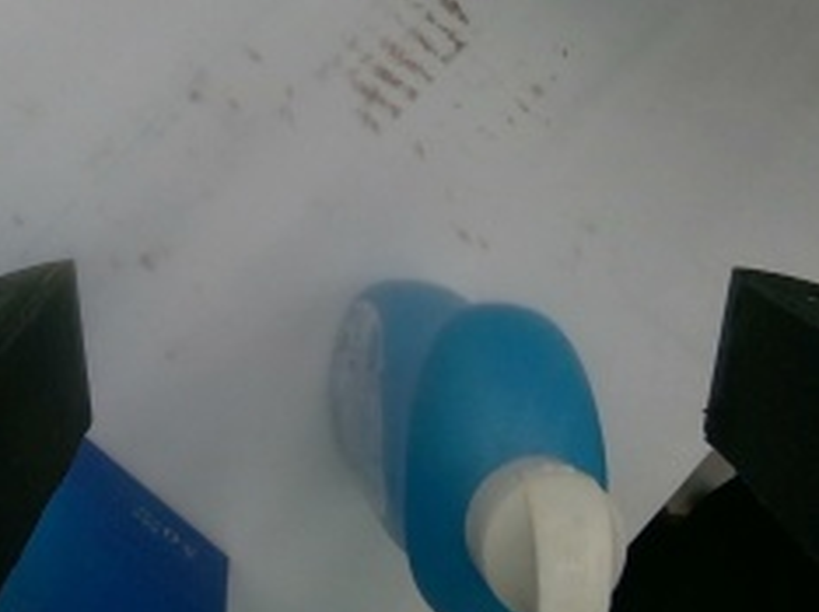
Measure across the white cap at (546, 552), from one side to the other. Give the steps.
Actual size ~ 3.1 cm
Edge pixels: (501, 598), (605, 495)
Apparent size = sqrt((605 - 501)**2 + (598 - 495)**2) = 146 px
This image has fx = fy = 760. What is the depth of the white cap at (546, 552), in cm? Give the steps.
Distance from the camera = focal length * actual size / apparent size = 760 * 3.1 / 146 = 16.1 cm
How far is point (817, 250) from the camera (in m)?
0.371
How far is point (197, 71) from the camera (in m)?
0.338
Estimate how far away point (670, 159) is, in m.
0.362
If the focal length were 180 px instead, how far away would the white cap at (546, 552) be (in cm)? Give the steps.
Distance from the camera = focal length * actual size / apparent size = 180 * 3.1 / 146 = 3.8 cm
